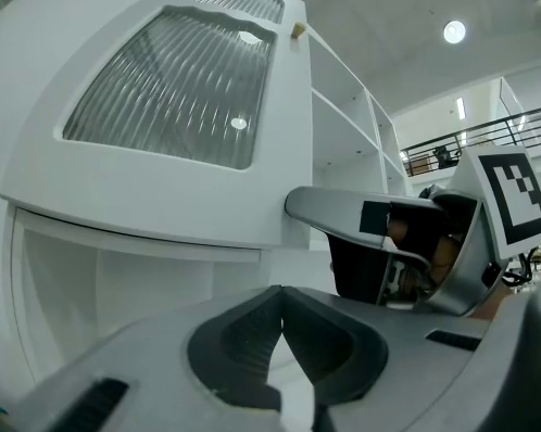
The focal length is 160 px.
Along the viewing direction, how far away is the point at (341, 118)? (in feet) A rough figure will do.
1 ft.

Tell me the distance from the camera to the point at (370, 75).
A. 10 ft
B. 20 ft
C. 40 ft
A. 10 ft

am i right that the point at (198, 276) is further from camera than the point at (409, 129)
A. Yes
B. No
B. No

Is the distance from the camera to the point at (369, 66) greater than the distance to the point at (213, 281)?
A. Yes
B. No
A. Yes

What's the camera's distance to the point at (412, 164)?
A. 11 ft
B. 5 ft
C. 7 ft
D. 4 ft
A. 11 ft

How long would a straight line from the point at (341, 118) to the point at (370, 75) be?
A. 16 ft
B. 8 ft
A. 16 ft

